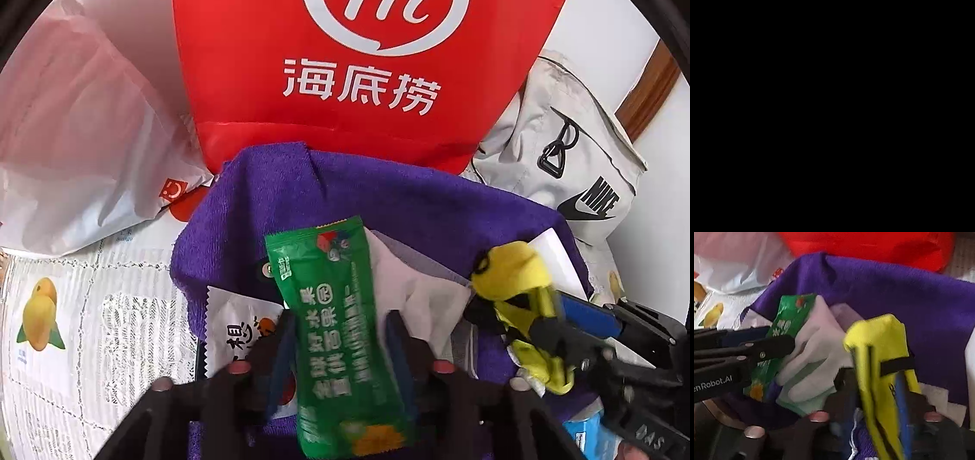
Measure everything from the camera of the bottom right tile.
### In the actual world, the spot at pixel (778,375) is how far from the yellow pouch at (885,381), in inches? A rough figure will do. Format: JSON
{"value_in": 5}

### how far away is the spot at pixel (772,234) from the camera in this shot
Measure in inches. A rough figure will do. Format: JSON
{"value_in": 11}

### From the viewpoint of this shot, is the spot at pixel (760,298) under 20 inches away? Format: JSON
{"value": true}

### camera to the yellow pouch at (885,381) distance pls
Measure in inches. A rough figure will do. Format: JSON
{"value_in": 4}

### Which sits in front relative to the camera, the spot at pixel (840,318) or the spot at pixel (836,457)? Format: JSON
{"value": "spot at pixel (836,457)"}

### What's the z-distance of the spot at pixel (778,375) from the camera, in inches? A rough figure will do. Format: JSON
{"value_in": 8}

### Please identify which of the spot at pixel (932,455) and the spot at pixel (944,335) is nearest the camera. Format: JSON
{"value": "spot at pixel (932,455)"}

